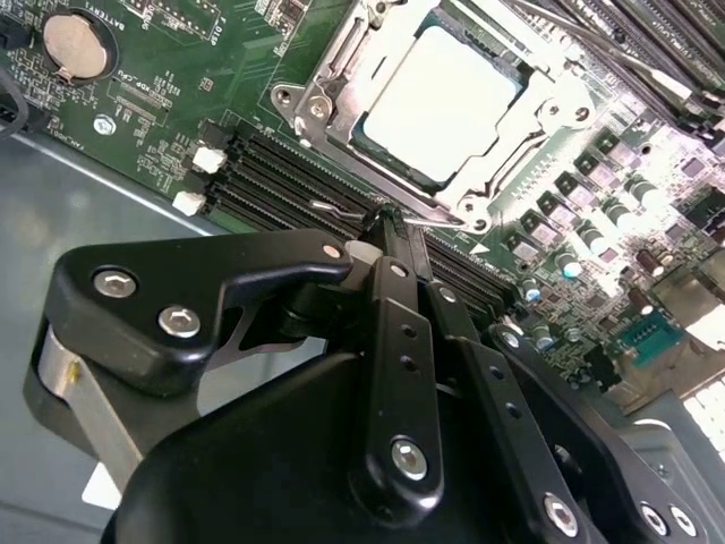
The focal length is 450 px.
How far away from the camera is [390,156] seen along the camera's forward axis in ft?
0.565

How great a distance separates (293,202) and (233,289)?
101mm

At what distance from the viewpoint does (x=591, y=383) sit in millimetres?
238

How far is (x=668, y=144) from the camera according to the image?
17.2cm

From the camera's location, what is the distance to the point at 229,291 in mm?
88

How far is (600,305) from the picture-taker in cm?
21.8

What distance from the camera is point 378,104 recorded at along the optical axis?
15.7 cm

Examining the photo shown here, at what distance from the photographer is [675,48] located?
0.151 metres

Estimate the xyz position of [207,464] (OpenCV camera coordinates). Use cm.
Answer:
(-2.0, 2.6, 5.9)

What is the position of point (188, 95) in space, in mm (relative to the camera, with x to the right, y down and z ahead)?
(-63, -64, 164)

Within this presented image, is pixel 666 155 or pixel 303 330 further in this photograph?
pixel 666 155

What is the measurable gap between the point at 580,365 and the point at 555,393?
6.17 inches

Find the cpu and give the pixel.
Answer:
[448, 95]

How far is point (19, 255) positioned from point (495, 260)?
0.709 ft

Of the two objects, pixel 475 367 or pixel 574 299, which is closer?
pixel 475 367

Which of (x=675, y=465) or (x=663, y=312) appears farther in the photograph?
(x=663, y=312)

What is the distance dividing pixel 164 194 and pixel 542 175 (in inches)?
6.11

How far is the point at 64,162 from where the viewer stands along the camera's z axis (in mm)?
171
